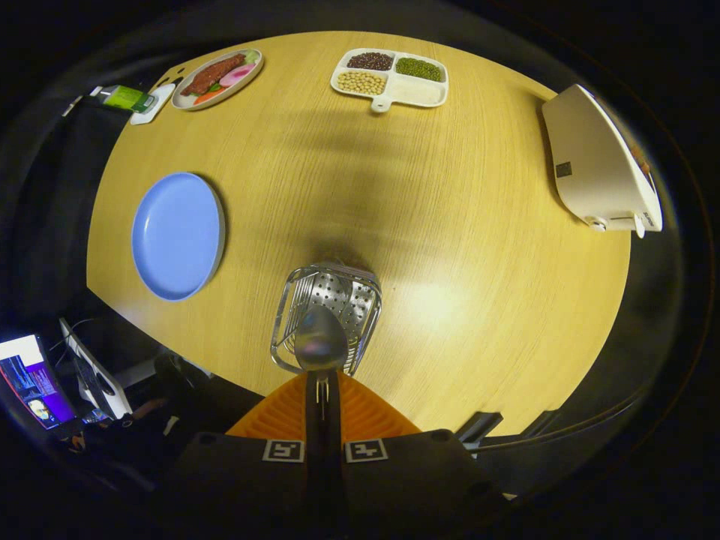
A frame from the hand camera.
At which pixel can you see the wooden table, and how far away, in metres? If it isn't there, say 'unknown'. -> (438,225), 0.258 metres
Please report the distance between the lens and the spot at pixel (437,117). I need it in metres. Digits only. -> 0.243
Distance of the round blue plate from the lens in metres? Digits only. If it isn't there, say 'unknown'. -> 0.291
